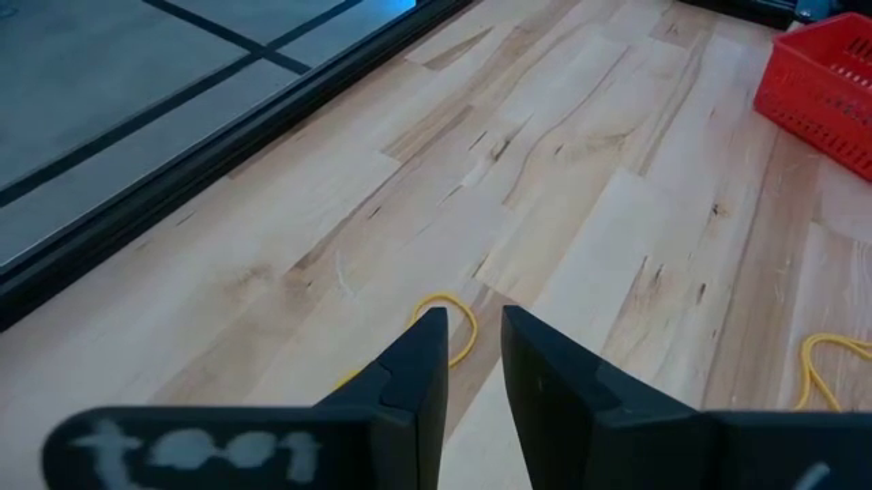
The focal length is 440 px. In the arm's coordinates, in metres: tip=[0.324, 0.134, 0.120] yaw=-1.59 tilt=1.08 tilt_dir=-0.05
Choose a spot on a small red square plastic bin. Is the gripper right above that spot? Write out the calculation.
Small red square plastic bin: pixel (812, 97)
Going straight down, the gripper lands at: (445, 469)
Error right in the image ≈ 0.281 m
Error up in the image ≈ 0.252 m
Image right, in the arm's axes = (cos(yaw), sin(yaw)) = (cos(-1.59), sin(-1.59)) = (-0.019, -1.000)
Image up, in the arm's axes = (-sin(yaw), cos(yaw)) = (1.000, -0.019)
Move = error right × image right + error up × image up = 0.281 × (-0.019, -1.000) + 0.252 × (1.000, -0.019) = (0.247, -0.286) m
Target = tip + move = (0.324, 0.134) + (0.247, -0.286) = (0.571, -0.152) m
Distance to move = √(0.247² + (-0.286)²) = 0.378 m
Lined up (within 0.02 m)? 0.378 ≥ 0.02, so no
